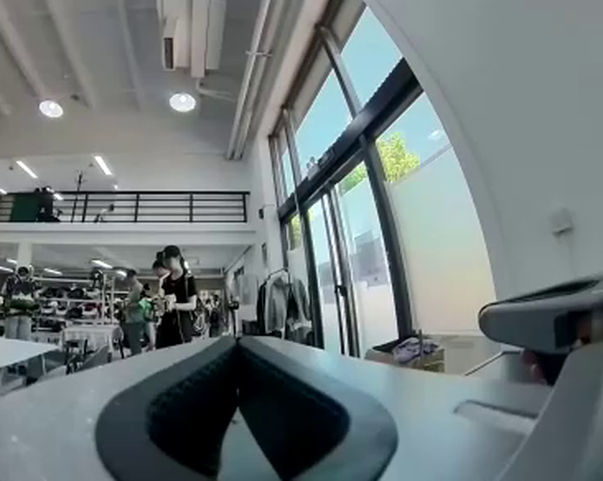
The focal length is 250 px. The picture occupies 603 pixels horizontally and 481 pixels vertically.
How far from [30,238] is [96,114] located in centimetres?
342.8

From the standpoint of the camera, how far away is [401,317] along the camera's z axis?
2083 mm

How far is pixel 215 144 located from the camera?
5614 millimetres

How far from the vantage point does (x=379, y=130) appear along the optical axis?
229.5 cm

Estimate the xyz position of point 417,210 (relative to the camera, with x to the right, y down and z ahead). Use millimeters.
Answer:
(931, -229, 1984)

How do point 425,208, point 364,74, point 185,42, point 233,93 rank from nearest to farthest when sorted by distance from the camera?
point 425,208, point 364,74, point 185,42, point 233,93

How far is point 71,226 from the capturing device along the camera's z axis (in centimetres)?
382.5

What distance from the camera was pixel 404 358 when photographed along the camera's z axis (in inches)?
58.19

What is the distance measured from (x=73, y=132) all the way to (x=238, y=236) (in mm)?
4840

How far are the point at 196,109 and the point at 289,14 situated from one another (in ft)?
10.290

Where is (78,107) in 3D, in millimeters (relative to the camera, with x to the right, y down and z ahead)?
(-5368, -3314, 4039)

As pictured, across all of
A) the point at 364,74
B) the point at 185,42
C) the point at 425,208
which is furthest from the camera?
the point at 185,42

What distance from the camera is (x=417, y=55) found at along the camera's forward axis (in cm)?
137.8

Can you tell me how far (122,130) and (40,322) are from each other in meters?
4.994

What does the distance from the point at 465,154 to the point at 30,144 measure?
7716mm

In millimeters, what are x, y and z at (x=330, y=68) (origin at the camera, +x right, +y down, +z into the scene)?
(499, -2330, 3036)

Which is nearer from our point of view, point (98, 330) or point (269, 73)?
point (98, 330)

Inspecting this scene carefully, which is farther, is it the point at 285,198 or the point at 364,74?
the point at 285,198

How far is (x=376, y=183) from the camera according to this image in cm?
233.0

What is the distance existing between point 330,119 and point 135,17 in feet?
13.041

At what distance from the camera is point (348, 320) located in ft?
9.138

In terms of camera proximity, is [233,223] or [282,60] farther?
[233,223]

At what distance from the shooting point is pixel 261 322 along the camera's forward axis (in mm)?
3811
